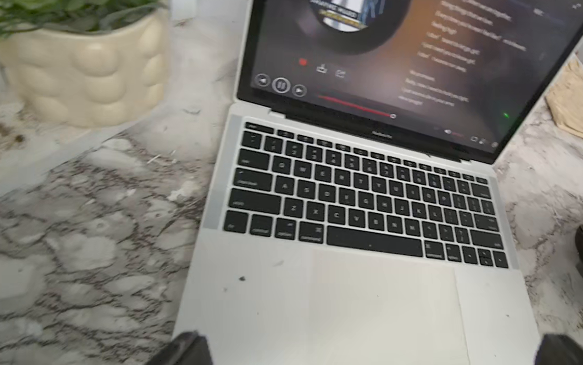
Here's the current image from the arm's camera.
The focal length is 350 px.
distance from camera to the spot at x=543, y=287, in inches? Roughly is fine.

~13 inches

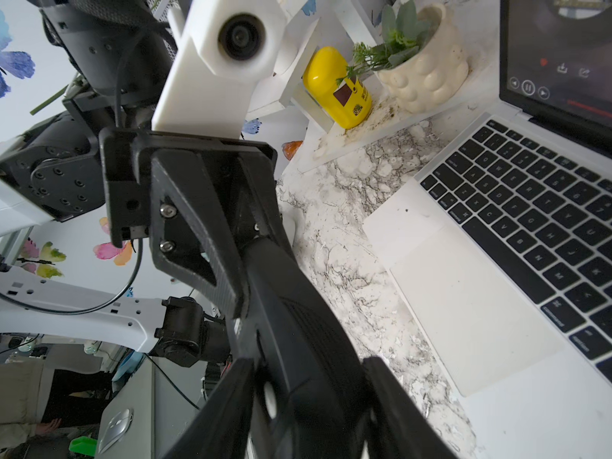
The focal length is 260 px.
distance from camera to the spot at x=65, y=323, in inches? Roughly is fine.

~13 inches

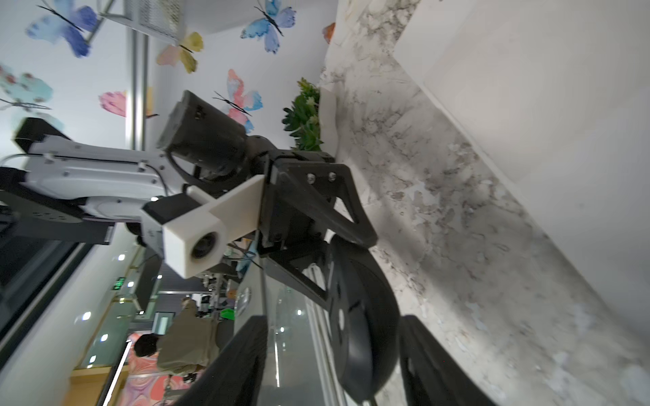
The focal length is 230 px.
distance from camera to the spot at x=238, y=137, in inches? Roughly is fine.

~8 inches

